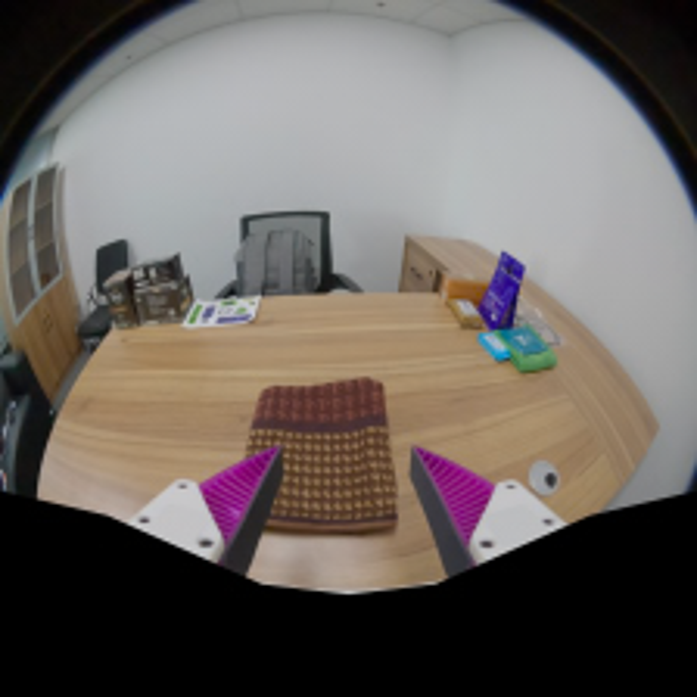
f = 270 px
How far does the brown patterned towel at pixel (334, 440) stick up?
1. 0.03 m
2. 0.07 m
2
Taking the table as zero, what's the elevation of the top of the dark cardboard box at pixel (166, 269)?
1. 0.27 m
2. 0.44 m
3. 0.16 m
3
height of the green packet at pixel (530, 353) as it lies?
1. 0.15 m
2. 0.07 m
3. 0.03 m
3
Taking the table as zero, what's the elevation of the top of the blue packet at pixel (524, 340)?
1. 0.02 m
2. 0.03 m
2
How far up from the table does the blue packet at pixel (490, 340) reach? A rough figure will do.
0.02 m
